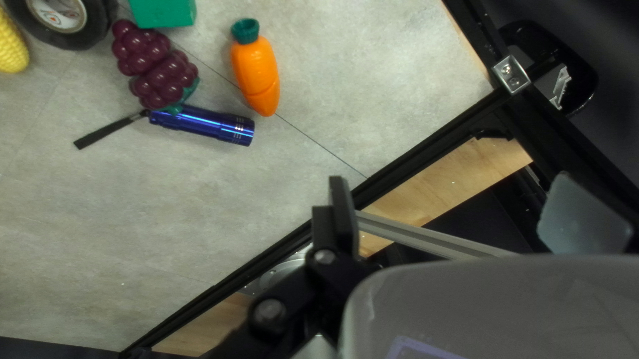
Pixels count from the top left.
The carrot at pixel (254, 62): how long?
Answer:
around 7.8 centimetres
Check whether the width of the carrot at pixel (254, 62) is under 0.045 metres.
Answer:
Yep.
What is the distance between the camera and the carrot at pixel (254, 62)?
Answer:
The carrot at pixel (254, 62) sits about 26.6 centimetres away.
